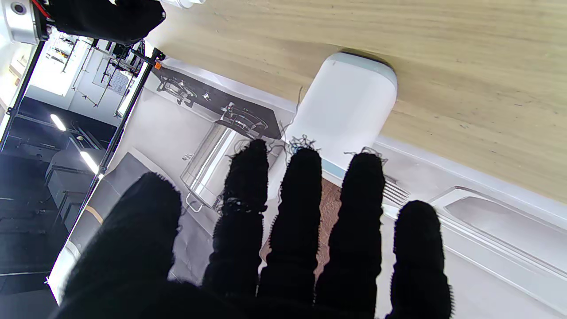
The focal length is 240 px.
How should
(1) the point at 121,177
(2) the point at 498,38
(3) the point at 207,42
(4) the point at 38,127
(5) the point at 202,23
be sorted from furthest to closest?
(4) the point at 38,127 → (1) the point at 121,177 → (3) the point at 207,42 → (5) the point at 202,23 → (2) the point at 498,38

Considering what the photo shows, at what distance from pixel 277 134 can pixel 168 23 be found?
1.170 feet

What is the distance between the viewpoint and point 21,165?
385.7 centimetres

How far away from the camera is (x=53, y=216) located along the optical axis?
3.566 metres

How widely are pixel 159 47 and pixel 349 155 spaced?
35.98 inches

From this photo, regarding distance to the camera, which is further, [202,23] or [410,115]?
[202,23]

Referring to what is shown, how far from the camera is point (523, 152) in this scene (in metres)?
0.273

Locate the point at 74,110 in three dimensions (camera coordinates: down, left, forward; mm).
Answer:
(-1107, 3872, 4549)

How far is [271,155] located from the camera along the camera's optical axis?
2.206 feet

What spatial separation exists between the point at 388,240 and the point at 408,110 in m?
0.299

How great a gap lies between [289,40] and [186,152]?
637 millimetres

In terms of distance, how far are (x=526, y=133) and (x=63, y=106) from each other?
6.306 meters

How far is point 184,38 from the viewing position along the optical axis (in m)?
0.587

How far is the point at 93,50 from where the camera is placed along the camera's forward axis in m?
4.226

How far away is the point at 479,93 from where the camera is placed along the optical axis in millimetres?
215

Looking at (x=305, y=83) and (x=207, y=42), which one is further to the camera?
(x=207, y=42)

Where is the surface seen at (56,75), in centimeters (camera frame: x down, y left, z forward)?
(-163.4, 388.2, 417.6)

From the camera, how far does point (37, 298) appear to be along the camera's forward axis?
2.751 meters

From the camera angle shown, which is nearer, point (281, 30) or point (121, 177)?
point (281, 30)

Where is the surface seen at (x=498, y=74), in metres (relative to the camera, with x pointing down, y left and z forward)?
(-0.072, -0.168, 0.182)

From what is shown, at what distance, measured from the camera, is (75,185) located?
3.745 m

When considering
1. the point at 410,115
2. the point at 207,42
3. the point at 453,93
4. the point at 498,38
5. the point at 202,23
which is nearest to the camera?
the point at 498,38

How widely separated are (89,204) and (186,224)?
65.0 cm
